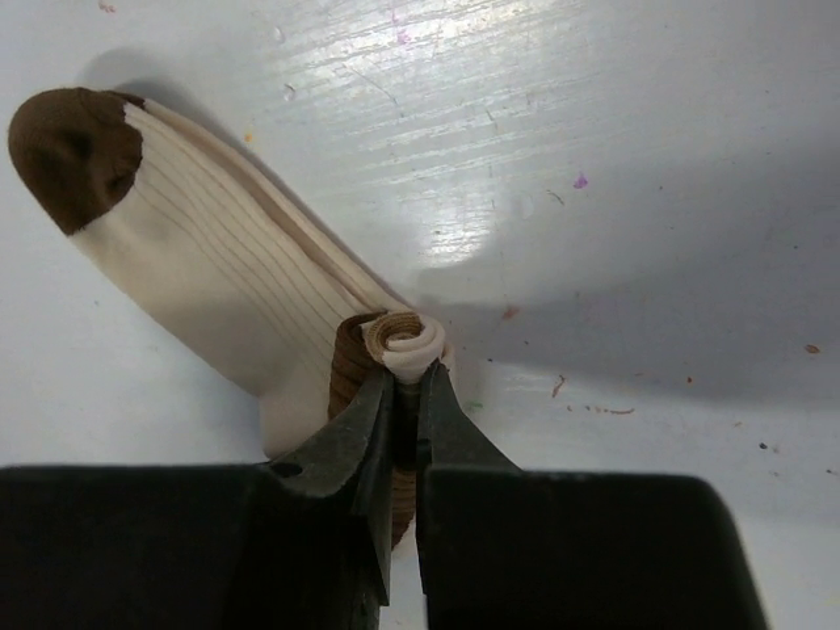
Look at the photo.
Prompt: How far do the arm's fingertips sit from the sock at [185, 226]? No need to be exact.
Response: 9 cm from the fingertips.

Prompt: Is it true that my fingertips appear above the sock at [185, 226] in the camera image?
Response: No.

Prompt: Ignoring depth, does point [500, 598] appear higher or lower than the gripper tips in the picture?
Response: Point [500, 598] is lower in the picture.

